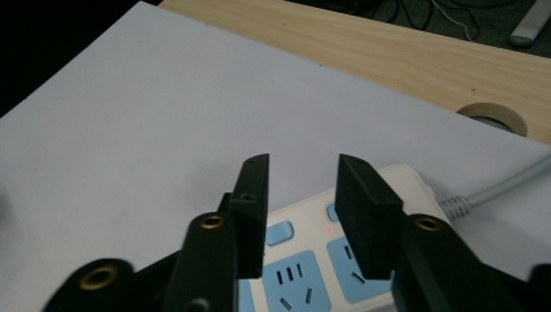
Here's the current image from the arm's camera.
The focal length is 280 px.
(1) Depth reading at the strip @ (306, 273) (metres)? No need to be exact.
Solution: 0.16 meters.
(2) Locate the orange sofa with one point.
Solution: Not found.
